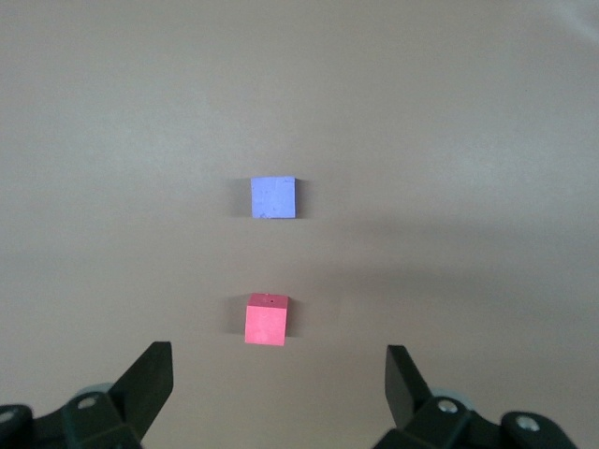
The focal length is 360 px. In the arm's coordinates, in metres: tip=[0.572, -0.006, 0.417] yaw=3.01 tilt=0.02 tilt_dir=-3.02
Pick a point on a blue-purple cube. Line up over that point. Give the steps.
Blue-purple cube: at (273, 192)
Spot straight below the gripper: (291, 245)
Offset right in the picture ≈ -0.022 m
Offset up in the picture ≈ 0.085 m
Picture right, in the arm's axes = (cos(yaw), sin(yaw)) = (cos(3.01), sin(3.01)) = (-0.991, 0.131)
Picture up, in the arm's axes = (-sin(yaw), cos(yaw)) = (-0.131, -0.991)
Move = offset right × picture right + offset up × picture up = -0.022 × (-0.991, 0.131) + 0.085 × (-0.131, -0.991) = (0.011, -0.087) m
Goal = tip + move = (0.572, -0.006) + (0.011, -0.087) = (0.583, -0.093) m
Length of the move = √(0.011² + (-0.087)²) = 0.088 m
Lined up before moving (within 0.02 m)? 0.088 ≥ 0.02, so no
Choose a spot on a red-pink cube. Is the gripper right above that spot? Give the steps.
Red-pink cube: at (267, 309)
Spot straight below the gripper: (291, 245)
Offset right in the picture ≈ -0.037 m
Offset up in the picture ≈ -0.089 m
Picture right, in the arm's axes = (cos(yaw), sin(yaw)) = (cos(3.01), sin(3.01)) = (-0.991, 0.131)
Picture up, in the arm's axes = (-sin(yaw), cos(yaw)) = (-0.131, -0.991)
Move = offset right × picture right + offset up × picture up = -0.037 × (-0.991, 0.131) + (-0.089) × (-0.131, -0.991) = (0.048, 0.083) m
Goal = tip + move = (0.572, -0.006) + (0.048, 0.083) = (0.620, 0.077) m
Length of the move = √(0.048² + 0.083²) = 0.096 m
Lined up (within 0.02 m)? 0.096 ≥ 0.02, so no
